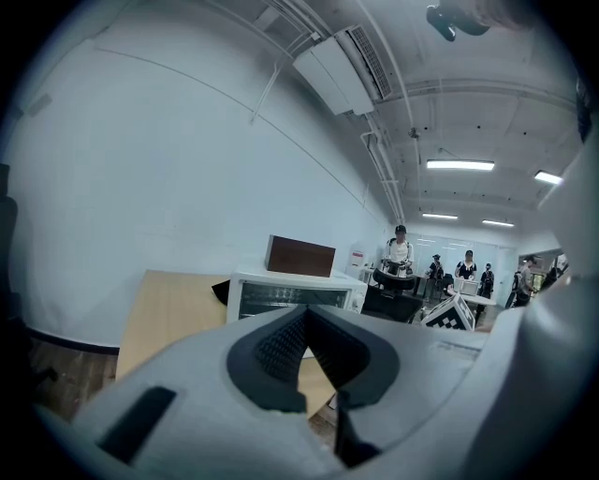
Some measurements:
**Question:** Is there a brown box in view?
**Answer:** yes

**Question:** How far is the spot at pixel (393, 232) from where the picture was taken? Use a full sentence.
**Answer:** The spot at pixel (393, 232) has a depth from the camera of 4.81 m.

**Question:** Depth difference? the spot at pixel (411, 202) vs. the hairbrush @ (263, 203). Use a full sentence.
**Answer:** I don't see the hairbrush anywhere in the frame.

**Question:** Tell me the distance from the viewpoint to the spot at pixel (283, 265). Use a full sentence.
**Answer:** Seen from the camera, the spot at pixel (283, 265) lies at a depth of 0.39 m.

